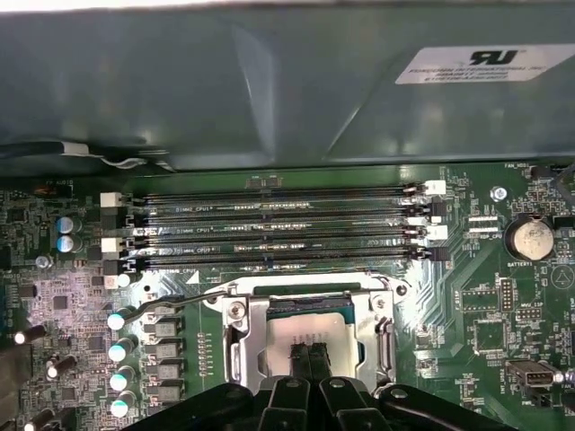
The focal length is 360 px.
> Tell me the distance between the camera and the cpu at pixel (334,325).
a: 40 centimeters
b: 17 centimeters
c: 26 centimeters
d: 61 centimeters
b
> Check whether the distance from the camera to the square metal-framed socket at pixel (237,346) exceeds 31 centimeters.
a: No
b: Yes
a
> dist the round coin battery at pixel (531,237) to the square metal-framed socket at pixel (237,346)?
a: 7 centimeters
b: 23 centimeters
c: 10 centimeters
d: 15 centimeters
d
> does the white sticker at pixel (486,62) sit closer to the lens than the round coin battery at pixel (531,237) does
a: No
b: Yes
b
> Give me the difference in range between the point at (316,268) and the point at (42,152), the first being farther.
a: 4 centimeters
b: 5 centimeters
b
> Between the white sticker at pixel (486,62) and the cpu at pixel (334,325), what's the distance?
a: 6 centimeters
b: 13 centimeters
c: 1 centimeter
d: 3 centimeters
b
